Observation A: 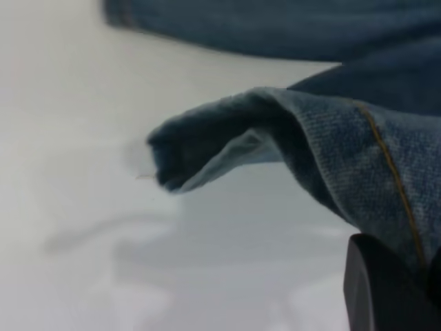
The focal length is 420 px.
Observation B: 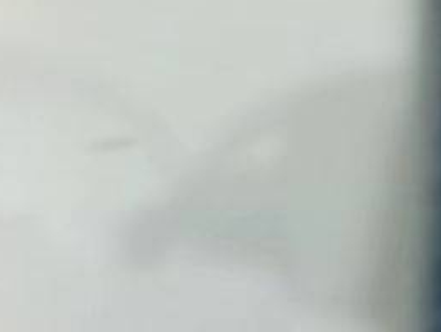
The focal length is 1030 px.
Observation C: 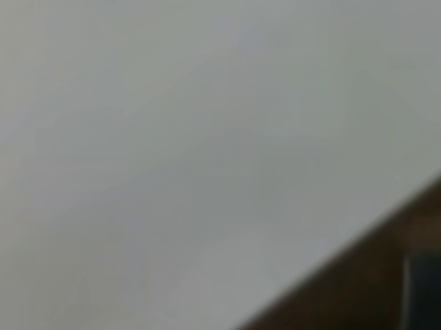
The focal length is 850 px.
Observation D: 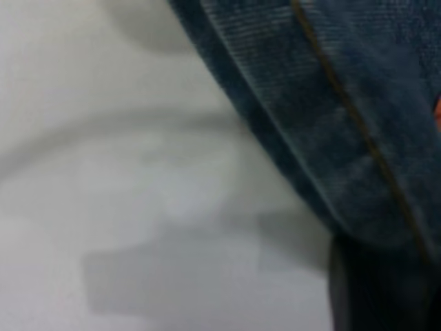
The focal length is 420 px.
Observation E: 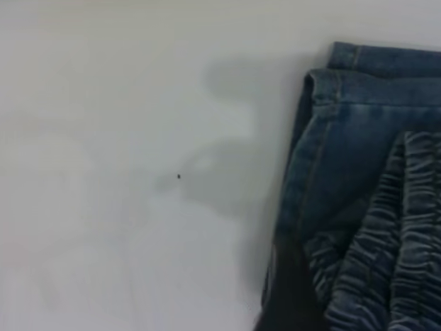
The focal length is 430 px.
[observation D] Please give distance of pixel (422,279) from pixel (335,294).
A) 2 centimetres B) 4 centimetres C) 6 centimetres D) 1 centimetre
A
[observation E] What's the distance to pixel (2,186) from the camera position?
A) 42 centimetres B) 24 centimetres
A
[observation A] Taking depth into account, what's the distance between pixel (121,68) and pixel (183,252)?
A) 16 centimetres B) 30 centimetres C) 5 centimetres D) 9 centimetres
A
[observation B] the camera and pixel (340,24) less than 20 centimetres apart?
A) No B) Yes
A
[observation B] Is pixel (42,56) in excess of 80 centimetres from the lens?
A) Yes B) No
B
